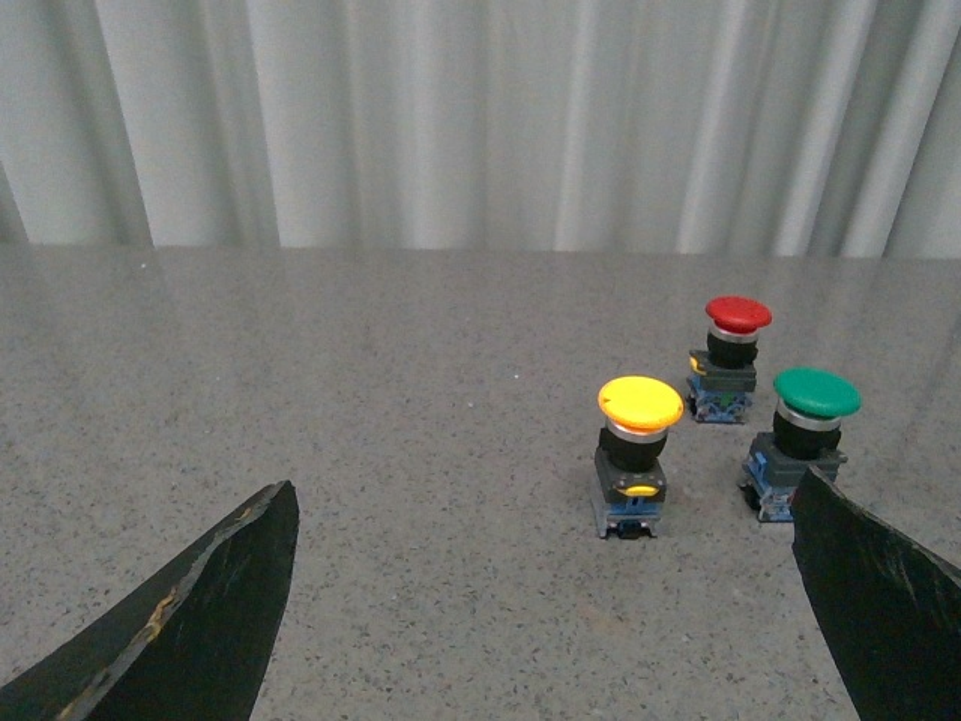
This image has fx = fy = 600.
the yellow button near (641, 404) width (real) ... 3.8 cm.
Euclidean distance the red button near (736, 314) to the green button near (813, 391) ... 8.2 cm.
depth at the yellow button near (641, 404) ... 27.3 cm.
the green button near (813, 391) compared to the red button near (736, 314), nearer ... The green button.
